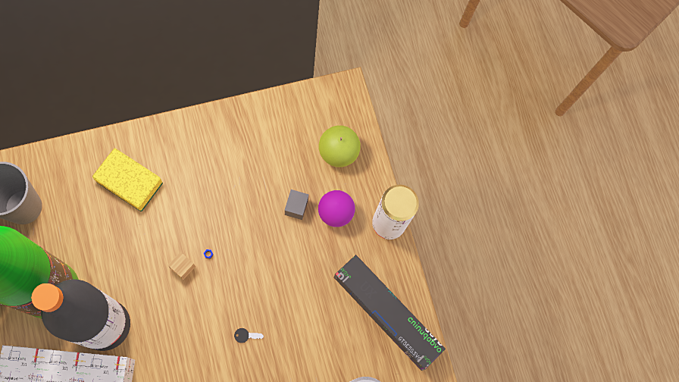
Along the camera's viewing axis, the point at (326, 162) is 1.24 m out.
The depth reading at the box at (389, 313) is 1.18 m.
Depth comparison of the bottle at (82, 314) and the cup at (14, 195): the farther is the cup.
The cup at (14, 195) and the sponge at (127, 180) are 0.18 m apart.
